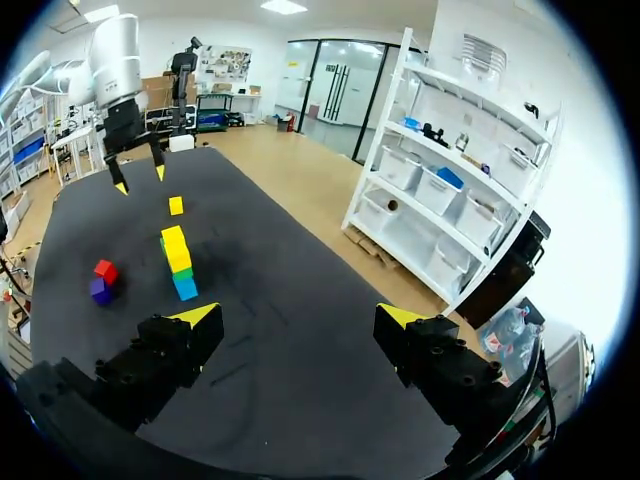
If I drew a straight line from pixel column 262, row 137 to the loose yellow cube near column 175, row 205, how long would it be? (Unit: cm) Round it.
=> roughly 338 cm
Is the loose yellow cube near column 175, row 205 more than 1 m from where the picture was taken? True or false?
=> false
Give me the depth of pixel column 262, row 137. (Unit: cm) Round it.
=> roughly 335 cm
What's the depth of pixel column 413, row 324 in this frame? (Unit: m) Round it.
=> roughly 0.08 m
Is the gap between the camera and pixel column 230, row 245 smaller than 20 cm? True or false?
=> false
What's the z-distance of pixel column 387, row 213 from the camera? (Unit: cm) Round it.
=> roughly 145 cm
